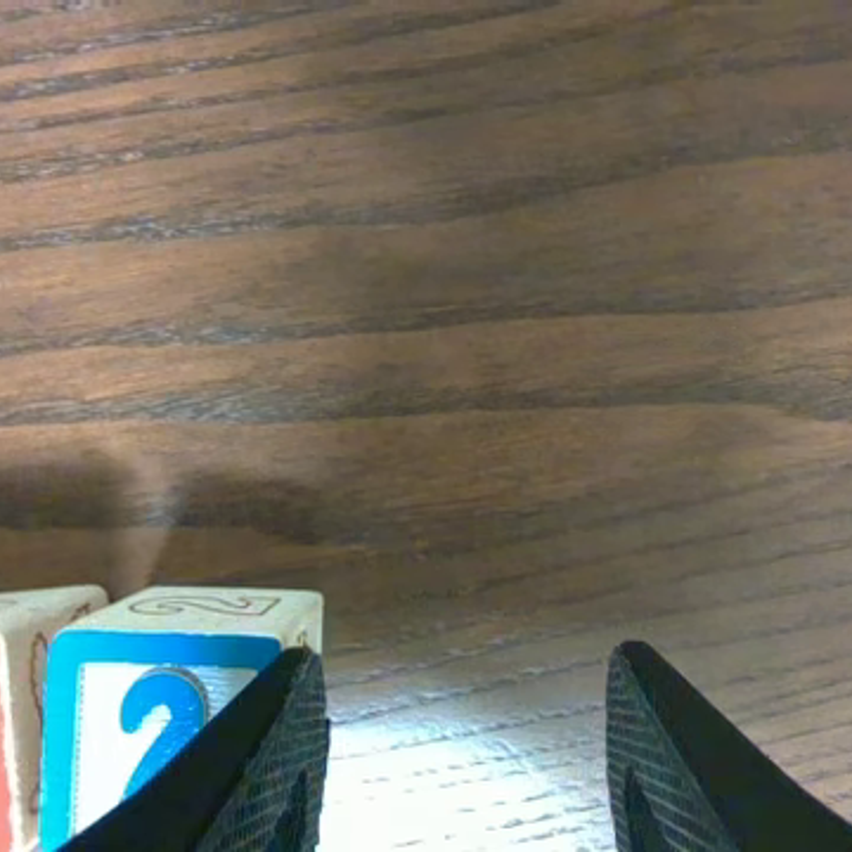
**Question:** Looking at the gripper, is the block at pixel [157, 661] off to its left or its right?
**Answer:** left

